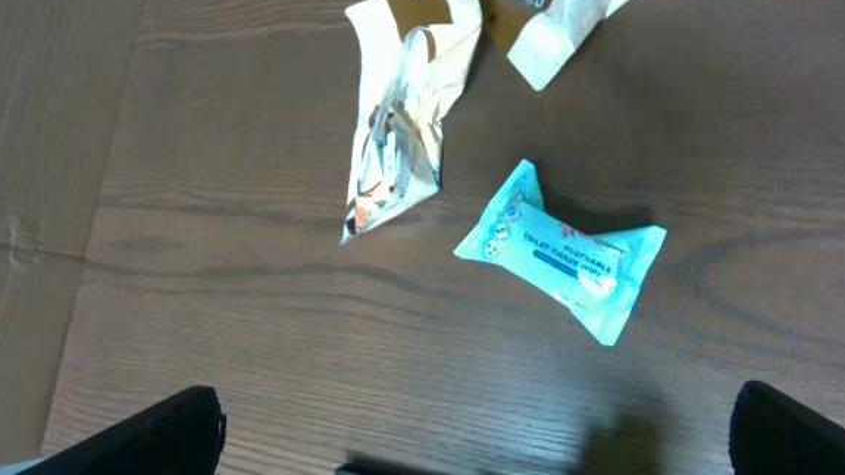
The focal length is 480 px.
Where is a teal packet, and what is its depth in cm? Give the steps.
Position in the image: (588, 268)
Edge pixels: (492, 200), (639, 289)
Size in the image = sqrt((639 - 492)^2 + (289 - 200)^2) = 172 px
Physical size: about 11.6 cm
Distance from the camera = focal length * physical size / size in the image = 480 * 11.6 / 172 = 32.4 cm
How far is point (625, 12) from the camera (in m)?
0.37
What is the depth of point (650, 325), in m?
0.33
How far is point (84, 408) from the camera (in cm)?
47.5
